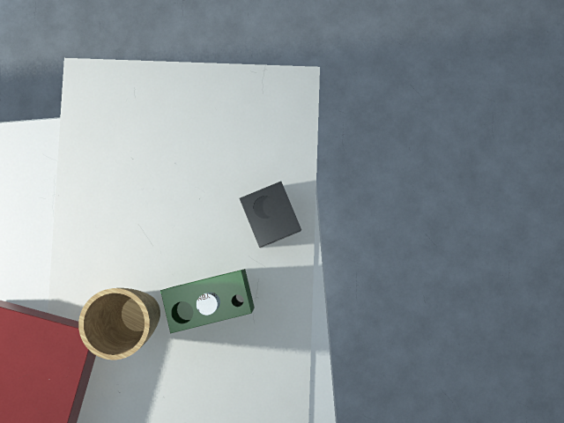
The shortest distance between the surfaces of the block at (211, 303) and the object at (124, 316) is 1 cm.
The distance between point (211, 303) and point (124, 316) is 15 cm.
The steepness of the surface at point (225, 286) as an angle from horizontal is 0 deg.
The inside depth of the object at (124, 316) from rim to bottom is 10 cm.
